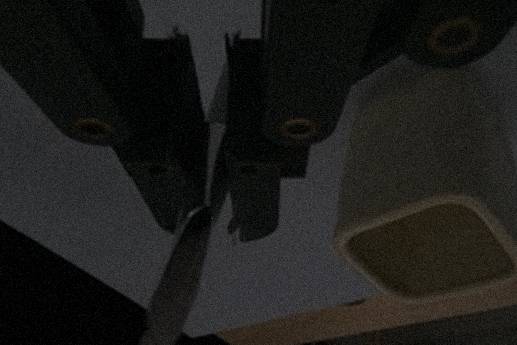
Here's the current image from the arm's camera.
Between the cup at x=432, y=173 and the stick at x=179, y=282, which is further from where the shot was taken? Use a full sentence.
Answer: Comparing how far the stick at x=179, y=282 and the cup at x=432, y=173 are from the camera, the farther is the cup.
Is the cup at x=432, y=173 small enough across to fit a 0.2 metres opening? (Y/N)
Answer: Y
